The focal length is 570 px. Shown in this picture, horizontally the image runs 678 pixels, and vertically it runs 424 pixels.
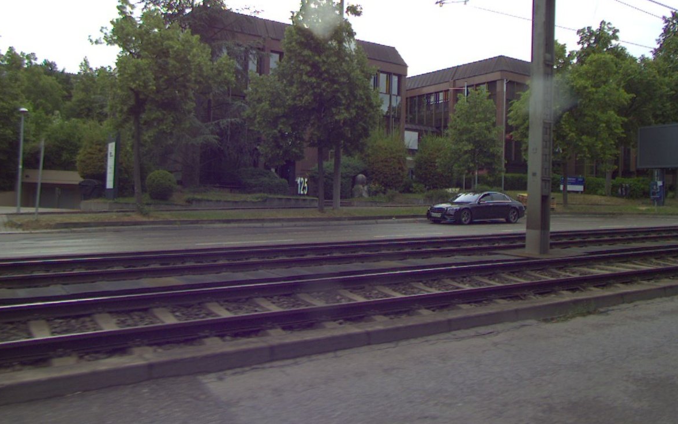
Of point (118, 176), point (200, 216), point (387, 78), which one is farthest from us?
point (387, 78)

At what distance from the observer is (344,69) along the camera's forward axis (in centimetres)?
2466

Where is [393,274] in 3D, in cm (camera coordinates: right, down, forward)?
(79, 88, 861)

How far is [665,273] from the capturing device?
991 centimetres

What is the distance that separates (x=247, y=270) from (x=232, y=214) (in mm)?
14842

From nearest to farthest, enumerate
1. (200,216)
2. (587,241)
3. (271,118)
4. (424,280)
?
1. (424,280)
2. (587,241)
3. (200,216)
4. (271,118)

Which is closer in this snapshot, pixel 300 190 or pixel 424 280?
pixel 424 280

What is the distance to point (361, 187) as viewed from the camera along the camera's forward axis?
1380 inches

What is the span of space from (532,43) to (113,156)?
18.8m

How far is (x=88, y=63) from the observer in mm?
61320

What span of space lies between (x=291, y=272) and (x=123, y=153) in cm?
2131

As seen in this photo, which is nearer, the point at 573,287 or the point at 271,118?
the point at 573,287

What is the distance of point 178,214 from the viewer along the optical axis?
21594 millimetres

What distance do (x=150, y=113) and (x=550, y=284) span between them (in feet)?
49.6

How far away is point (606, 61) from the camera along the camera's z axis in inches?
1418

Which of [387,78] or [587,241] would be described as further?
[387,78]

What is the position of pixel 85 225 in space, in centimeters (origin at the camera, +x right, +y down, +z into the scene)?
(-870, 47, 1876)

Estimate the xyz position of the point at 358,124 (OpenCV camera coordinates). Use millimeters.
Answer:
(775, -3636, 24595)

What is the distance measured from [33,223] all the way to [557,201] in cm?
3009

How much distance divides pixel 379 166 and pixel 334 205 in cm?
921

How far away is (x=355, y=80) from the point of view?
2408 centimetres

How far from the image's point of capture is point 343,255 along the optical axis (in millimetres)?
10640

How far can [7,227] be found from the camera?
17.5m
